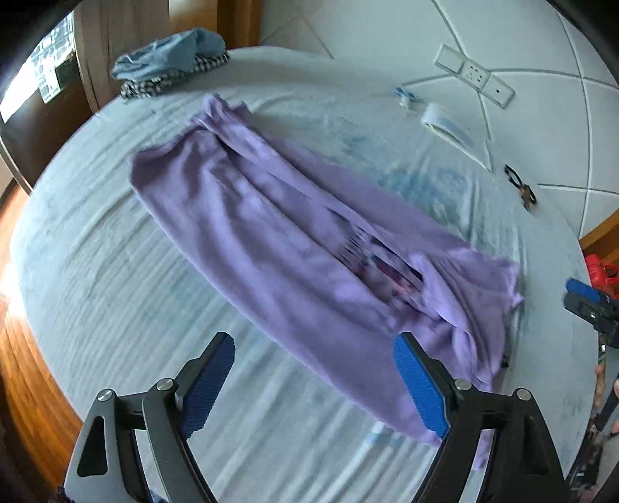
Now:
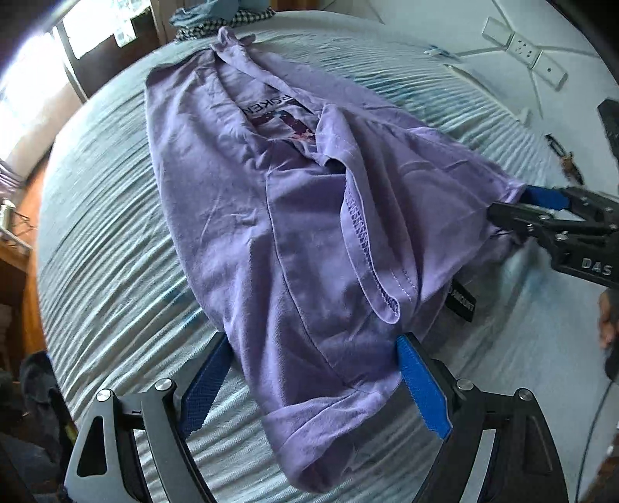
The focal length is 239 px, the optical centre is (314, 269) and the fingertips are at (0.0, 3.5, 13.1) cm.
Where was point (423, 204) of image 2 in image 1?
[488, 329]
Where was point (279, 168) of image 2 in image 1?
[406, 326]
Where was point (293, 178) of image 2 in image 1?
[426, 338]
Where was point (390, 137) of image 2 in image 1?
[457, 275]
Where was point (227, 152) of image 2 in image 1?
[357, 318]
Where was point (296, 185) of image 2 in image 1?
[430, 343]
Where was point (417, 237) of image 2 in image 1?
[487, 348]
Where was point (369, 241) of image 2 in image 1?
[475, 364]
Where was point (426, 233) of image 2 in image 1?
[489, 343]
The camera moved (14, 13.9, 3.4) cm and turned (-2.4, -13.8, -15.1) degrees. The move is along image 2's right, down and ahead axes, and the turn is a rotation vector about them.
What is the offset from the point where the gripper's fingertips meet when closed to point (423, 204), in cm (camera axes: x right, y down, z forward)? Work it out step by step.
Match in image 1: (488, 329)
Lens distortion: too large to triangulate
Estimated depth ≈ 12.4 cm
Right of the camera ≈ 6.3 cm
Down from the camera ≈ -3.7 cm
Offset = (right, down, depth) − fingertips = (6.3, -3.7, 12.4) − (0.0, 3.5, 13.1) = (6.3, -7.2, -0.7) cm
Would the fingertips close on that exact spot? no
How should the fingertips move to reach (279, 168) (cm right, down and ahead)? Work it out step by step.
Match in image 1: (406, 326)
Lens distortion: too large to triangulate
Estimated depth ≈ 14.4 cm
Right of the camera ≈ -2.3 cm
Down from the camera ≈ -6.6 cm
Offset = (right, down, depth) − fingertips = (-2.3, -6.6, 14.4) − (0.0, 3.5, 13.1) = (-2.3, -10.1, 1.3) cm
Would the fingertips close on that exact spot? no
